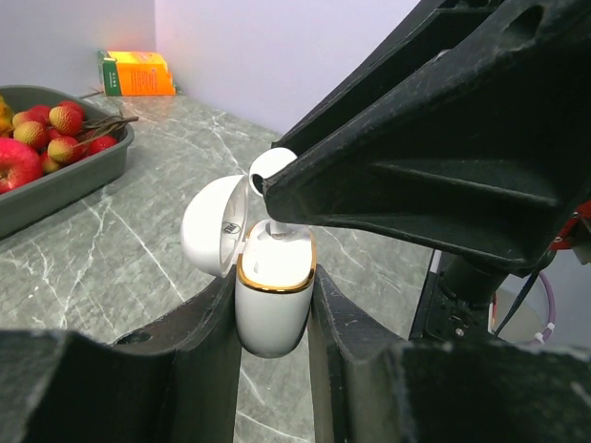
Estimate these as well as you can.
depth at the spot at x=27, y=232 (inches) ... 17.1
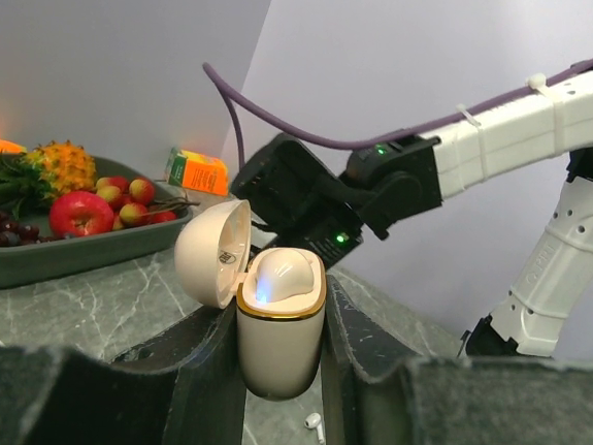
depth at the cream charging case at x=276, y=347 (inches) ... 3.8
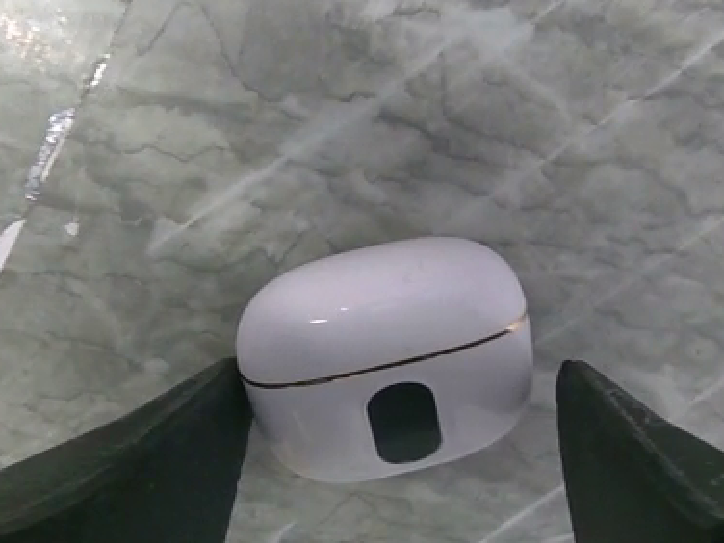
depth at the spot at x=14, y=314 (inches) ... 5.7
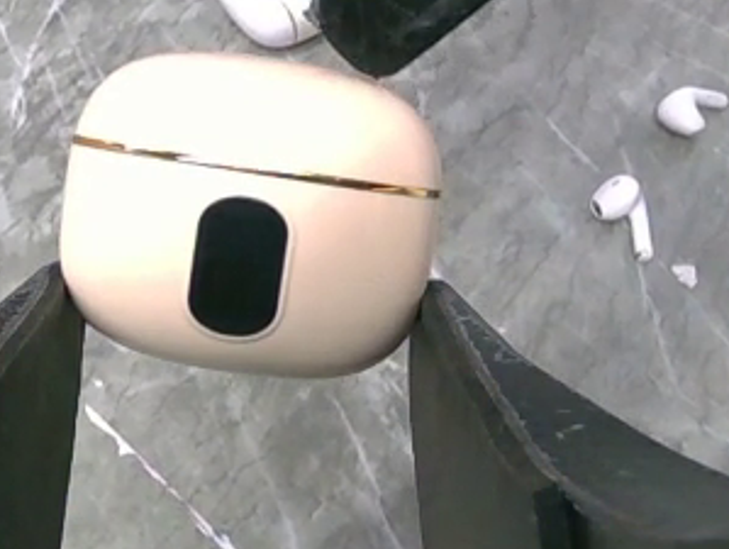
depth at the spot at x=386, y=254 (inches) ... 5.1
